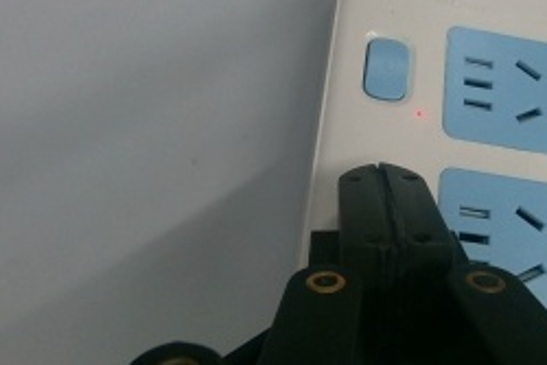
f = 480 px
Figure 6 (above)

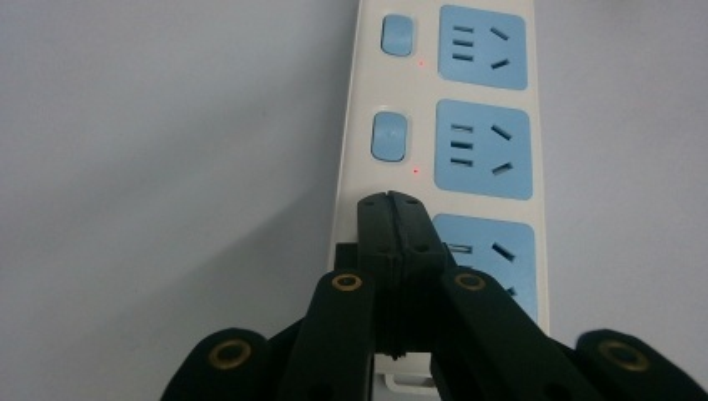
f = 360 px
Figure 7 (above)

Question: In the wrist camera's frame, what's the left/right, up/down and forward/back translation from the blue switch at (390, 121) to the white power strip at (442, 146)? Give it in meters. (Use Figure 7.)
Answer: 0.017 m right, 0.009 m down, 0.001 m back

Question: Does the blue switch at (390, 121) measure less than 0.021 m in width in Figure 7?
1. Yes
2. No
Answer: 1

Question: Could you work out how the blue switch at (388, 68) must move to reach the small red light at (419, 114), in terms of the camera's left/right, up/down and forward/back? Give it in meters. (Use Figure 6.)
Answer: 0.007 m right, 0.012 m down, 0.003 m back

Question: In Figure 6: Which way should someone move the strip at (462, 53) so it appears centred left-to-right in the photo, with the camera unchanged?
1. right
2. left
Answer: 2

